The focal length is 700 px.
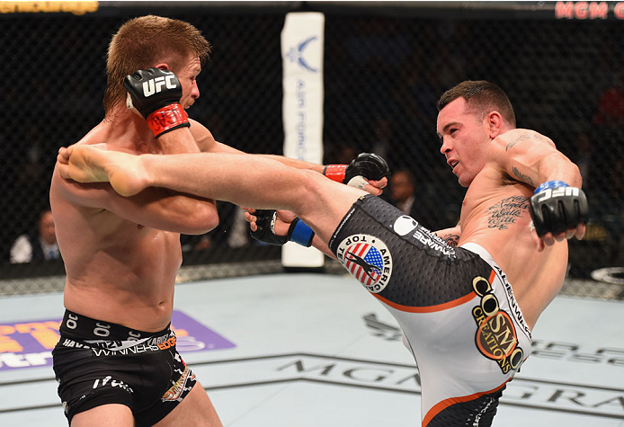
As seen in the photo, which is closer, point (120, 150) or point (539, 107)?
point (120, 150)

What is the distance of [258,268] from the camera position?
5.58 metres

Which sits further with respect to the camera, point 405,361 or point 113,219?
point 405,361

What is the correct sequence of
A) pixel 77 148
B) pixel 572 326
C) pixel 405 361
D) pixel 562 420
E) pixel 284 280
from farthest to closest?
pixel 284 280
pixel 572 326
pixel 405 361
pixel 562 420
pixel 77 148

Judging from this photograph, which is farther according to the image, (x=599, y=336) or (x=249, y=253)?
(x=249, y=253)

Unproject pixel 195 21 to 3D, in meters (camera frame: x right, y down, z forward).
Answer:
(-1.09, -1.80, 6.57)

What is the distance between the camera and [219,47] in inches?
265

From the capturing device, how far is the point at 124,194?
1.54 m

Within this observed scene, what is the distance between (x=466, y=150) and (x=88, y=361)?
4.24 feet

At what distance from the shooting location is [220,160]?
1.62 metres

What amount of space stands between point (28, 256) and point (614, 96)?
5.24 m

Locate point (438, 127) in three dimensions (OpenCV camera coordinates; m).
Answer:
(0.41, -0.28, 2.27)

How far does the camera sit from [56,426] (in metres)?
2.85

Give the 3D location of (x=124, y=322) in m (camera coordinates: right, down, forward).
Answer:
(-0.49, 0.28, 1.82)

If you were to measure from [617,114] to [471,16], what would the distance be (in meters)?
2.10

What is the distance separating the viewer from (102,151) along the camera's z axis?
1.59m

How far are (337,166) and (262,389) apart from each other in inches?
56.2

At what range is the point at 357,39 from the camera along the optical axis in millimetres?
7258

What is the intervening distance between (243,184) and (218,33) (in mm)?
5502

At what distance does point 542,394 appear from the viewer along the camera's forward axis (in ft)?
10.6

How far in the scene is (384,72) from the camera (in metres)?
7.06

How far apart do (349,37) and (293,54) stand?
6.93 ft

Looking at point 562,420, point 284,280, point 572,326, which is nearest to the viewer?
point 562,420
